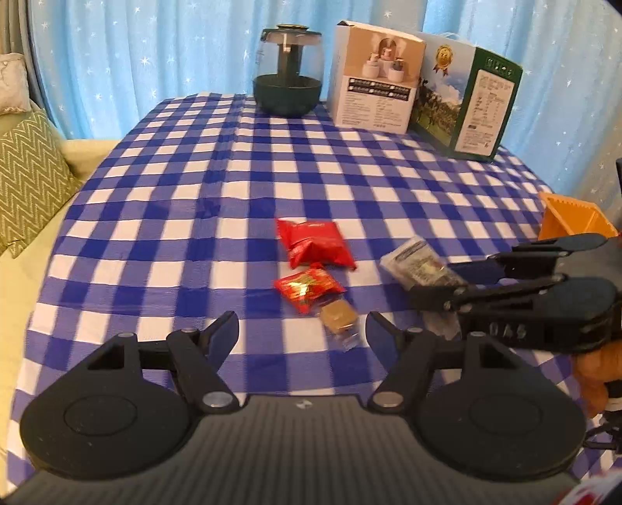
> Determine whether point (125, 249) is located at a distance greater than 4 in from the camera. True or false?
true
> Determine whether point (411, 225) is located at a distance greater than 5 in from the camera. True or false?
true
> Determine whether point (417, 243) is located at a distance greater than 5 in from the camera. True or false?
true
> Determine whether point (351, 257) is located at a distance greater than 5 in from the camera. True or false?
true
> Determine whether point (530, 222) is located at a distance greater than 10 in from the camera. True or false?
true
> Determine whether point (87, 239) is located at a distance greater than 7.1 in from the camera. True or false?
true
